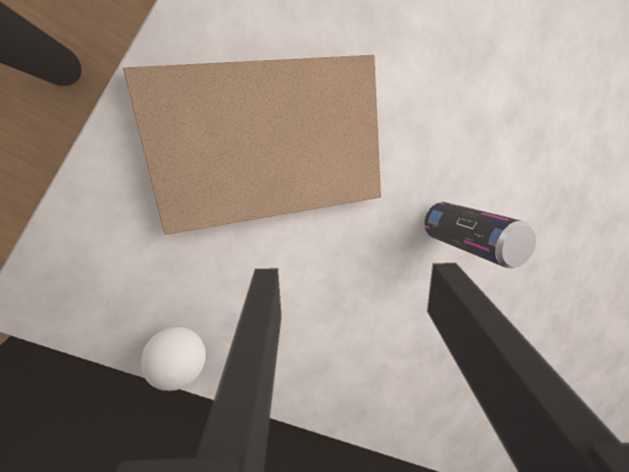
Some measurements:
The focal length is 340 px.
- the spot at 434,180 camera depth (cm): 45.8
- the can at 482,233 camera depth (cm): 36.8
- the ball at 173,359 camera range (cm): 34.6
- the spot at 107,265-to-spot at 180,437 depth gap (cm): 24.4
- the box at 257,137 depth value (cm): 35.2
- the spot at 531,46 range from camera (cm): 45.0
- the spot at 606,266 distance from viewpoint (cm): 61.4
